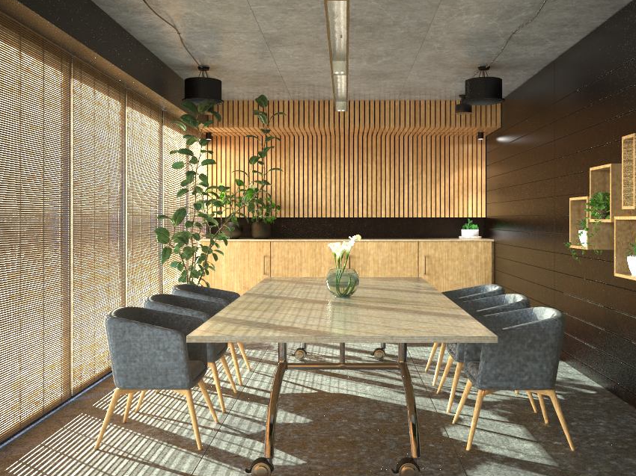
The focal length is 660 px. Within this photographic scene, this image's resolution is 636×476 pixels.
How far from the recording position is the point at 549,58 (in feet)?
25.0

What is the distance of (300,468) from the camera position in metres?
4.33

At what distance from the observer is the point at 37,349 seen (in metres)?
5.34

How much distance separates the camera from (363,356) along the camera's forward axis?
308 inches

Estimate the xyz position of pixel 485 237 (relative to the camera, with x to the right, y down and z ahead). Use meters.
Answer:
(2.95, -0.01, 11.59)

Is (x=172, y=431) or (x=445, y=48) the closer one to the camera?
(x=172, y=431)

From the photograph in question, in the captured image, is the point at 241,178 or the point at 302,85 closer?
the point at 302,85

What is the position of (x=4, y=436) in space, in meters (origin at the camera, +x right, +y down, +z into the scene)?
(-2.23, 1.41, 4.84)

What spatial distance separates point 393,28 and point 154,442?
433cm

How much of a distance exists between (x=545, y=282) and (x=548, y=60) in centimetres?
269

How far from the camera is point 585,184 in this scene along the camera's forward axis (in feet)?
22.0

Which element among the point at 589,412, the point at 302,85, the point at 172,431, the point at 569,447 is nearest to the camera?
the point at 569,447

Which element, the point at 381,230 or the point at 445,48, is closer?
the point at 445,48

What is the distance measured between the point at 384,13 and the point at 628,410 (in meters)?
4.06

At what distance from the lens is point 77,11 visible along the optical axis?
17.8 ft

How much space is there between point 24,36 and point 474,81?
16.5ft

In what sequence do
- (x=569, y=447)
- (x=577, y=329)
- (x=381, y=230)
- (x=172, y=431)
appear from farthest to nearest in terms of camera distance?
(x=381, y=230) > (x=577, y=329) > (x=172, y=431) > (x=569, y=447)

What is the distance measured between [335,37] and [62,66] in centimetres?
258

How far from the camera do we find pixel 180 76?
8.77 metres

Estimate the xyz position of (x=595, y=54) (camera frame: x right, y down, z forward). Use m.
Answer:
(2.73, -1.81, 6.37)

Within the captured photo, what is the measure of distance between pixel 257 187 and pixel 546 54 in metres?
5.38

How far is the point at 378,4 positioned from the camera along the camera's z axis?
5.73 meters

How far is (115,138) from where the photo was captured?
23.1ft
